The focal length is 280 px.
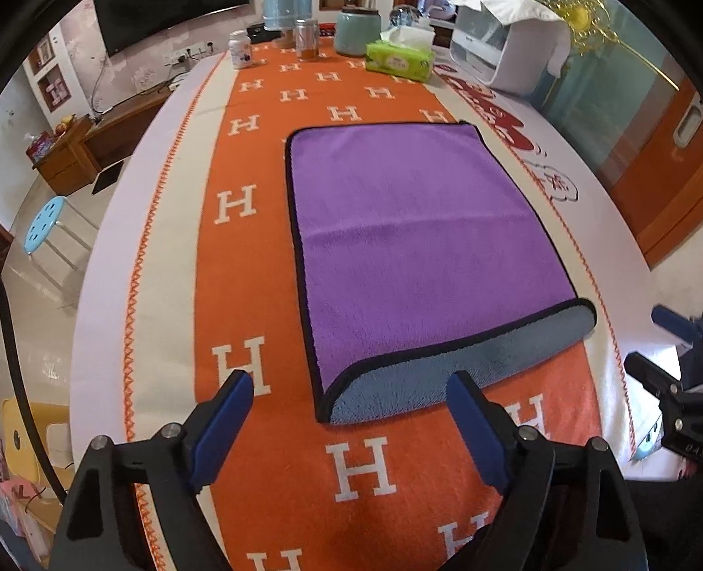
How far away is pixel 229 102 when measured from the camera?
0.387 m

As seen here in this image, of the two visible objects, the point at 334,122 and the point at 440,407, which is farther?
the point at 334,122

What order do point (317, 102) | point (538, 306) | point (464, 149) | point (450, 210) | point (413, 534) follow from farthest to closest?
1. point (317, 102)
2. point (464, 149)
3. point (450, 210)
4. point (538, 306)
5. point (413, 534)

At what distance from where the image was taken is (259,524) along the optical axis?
5.57 inches

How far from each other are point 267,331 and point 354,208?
14.2 centimetres

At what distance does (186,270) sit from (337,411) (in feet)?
0.611

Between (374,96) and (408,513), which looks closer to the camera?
(408,513)

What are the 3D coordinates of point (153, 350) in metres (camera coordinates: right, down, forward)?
(-0.173, 0.054, 0.196)

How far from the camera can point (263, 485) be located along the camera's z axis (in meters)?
0.157

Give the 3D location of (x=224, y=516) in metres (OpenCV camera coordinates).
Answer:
(-0.095, 0.172, 0.141)

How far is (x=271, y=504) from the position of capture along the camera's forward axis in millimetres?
151

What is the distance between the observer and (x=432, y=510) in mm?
153

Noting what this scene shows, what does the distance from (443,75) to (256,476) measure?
30.83 inches

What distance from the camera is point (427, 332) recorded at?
0.215 metres

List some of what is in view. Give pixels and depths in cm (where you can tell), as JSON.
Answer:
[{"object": "blue stool", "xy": [45, 223]}, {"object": "orange H-patterned runner", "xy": [361, 465], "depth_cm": 17.0}, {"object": "green tissue box", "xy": [398, 59]}, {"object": "white appliance", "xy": [507, 45]}, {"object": "teal canister", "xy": [358, 29]}, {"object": "purple towel", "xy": [417, 228], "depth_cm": 26.1}]

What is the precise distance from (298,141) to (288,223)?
0.423ft

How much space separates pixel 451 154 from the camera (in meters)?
0.324

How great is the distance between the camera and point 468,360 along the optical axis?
196 mm
